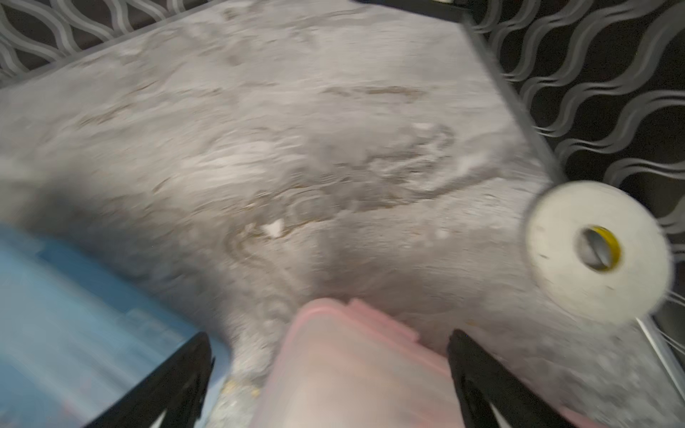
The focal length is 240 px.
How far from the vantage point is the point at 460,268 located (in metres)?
0.241

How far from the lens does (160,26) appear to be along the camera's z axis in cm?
33.3

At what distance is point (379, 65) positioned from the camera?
0.301 m

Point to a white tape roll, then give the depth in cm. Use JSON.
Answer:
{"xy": [596, 251], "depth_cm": 23.5}

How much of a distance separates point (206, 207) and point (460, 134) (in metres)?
0.299

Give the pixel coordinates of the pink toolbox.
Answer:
[352, 370]

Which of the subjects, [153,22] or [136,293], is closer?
[136,293]

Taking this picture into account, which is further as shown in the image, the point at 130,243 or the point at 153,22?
the point at 153,22

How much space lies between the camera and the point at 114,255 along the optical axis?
261 mm

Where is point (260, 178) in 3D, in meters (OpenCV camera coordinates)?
(-0.083, -0.034, 0.273)

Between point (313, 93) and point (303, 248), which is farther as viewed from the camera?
point (313, 93)

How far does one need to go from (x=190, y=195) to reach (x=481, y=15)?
0.413 meters

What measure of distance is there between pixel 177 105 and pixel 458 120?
1.121 feet

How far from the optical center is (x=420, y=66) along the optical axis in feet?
0.978

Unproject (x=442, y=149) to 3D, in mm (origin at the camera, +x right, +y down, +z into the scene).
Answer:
(123, -65, 271)

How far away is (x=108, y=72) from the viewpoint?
0.319m

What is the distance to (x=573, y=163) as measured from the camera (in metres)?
0.258

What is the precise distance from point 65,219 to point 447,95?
464 millimetres

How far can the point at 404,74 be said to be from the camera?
0.972 feet
